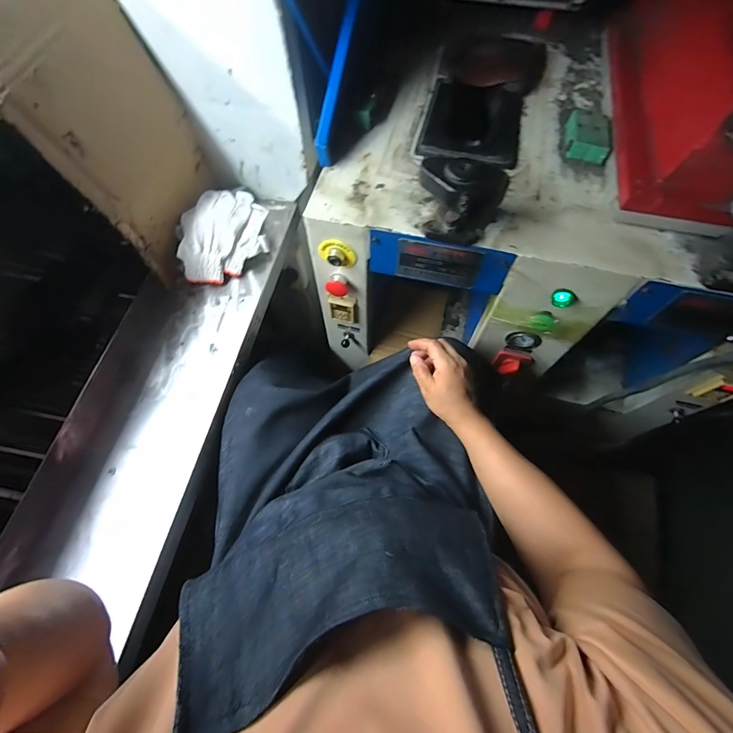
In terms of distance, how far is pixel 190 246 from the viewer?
0.645 metres

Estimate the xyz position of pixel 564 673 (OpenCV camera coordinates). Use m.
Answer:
(0.106, 0.165, 0.196)

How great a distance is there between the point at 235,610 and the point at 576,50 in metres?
1.010

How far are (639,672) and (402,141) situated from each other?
0.659 metres

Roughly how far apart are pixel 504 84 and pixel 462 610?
2.544 ft

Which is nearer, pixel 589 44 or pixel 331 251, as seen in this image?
pixel 331 251

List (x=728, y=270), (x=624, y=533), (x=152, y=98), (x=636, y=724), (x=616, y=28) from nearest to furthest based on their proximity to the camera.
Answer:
(x=636, y=724) → (x=728, y=270) → (x=152, y=98) → (x=616, y=28) → (x=624, y=533)

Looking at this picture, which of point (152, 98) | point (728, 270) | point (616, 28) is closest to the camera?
point (728, 270)

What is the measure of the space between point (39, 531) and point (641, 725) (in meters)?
0.678

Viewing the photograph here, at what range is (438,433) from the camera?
520 mm

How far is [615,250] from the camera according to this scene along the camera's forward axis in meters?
0.484

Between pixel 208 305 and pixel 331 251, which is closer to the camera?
pixel 331 251

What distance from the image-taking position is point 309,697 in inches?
7.68

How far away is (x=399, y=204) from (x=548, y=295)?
0.841ft

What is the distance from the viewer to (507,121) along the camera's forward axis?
0.603 metres

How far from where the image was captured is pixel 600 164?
1.803 ft

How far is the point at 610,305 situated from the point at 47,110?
77.8 cm

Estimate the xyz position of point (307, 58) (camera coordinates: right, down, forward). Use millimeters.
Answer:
(-94, -496, 587)

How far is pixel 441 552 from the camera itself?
26.3 centimetres

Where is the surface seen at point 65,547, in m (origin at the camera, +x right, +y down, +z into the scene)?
(-0.411, 0.247, 0.498)

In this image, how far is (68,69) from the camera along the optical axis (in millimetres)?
451

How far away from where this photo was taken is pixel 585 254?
19.04 inches

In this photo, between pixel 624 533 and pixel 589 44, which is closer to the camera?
pixel 589 44
